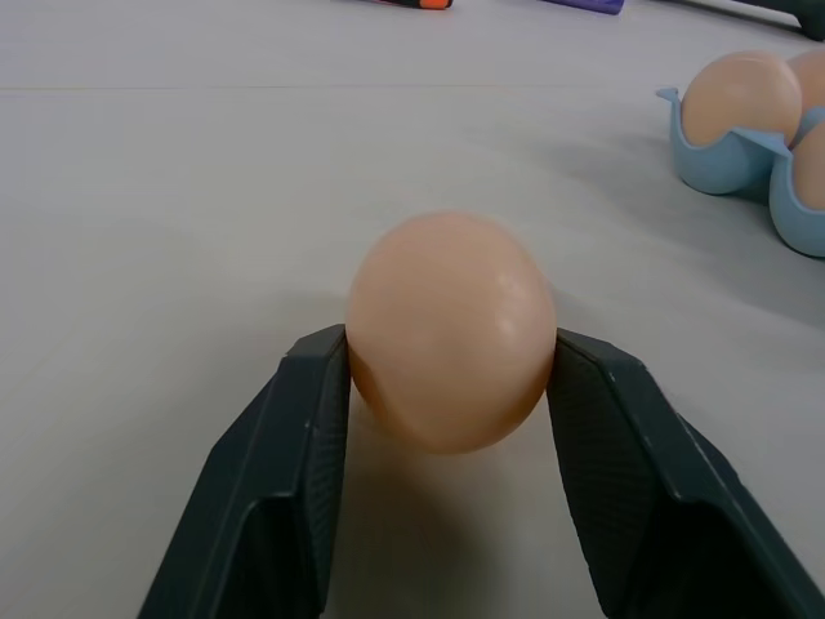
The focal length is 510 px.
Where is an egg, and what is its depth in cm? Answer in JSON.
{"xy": [451, 312], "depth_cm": 8.4}
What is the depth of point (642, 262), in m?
0.15
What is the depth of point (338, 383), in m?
0.09
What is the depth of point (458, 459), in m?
0.09
